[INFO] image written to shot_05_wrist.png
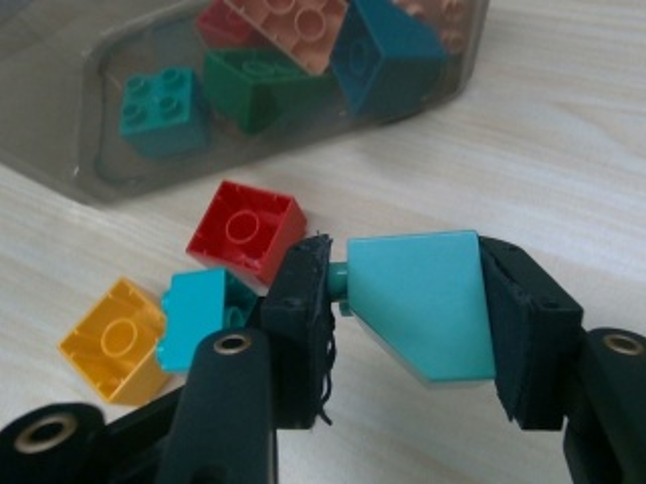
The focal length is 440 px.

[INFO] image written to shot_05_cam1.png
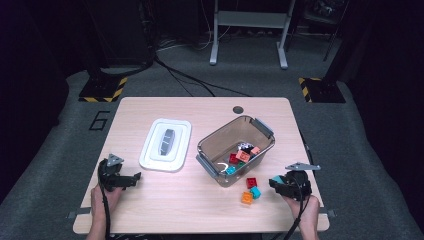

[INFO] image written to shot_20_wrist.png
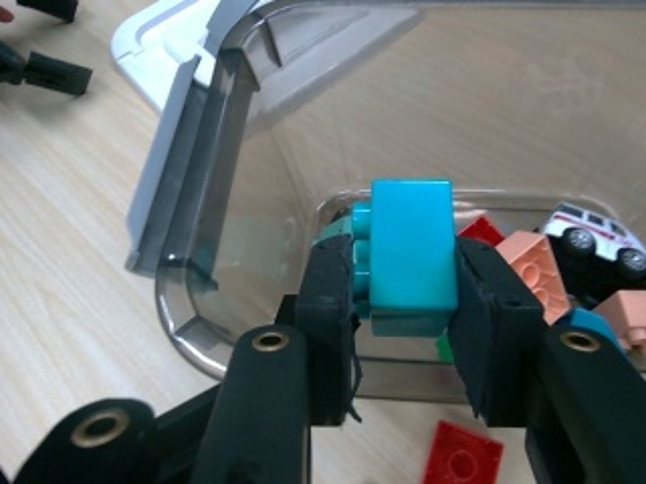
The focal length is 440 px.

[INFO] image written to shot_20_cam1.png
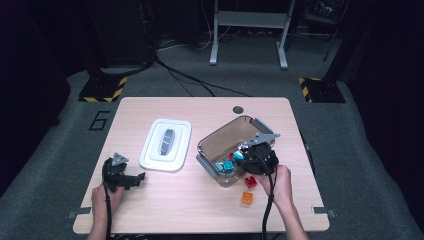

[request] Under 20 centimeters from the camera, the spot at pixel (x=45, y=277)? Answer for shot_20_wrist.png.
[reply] No
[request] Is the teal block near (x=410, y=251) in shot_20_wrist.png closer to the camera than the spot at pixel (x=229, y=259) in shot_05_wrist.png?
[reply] Yes
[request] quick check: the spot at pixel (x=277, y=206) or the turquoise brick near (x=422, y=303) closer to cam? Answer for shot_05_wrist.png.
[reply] turquoise brick near (x=422, y=303)
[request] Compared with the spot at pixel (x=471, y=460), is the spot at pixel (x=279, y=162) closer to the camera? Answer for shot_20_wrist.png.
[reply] No
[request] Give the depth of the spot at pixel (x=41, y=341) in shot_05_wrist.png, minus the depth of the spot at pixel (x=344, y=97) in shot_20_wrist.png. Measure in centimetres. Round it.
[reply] -4
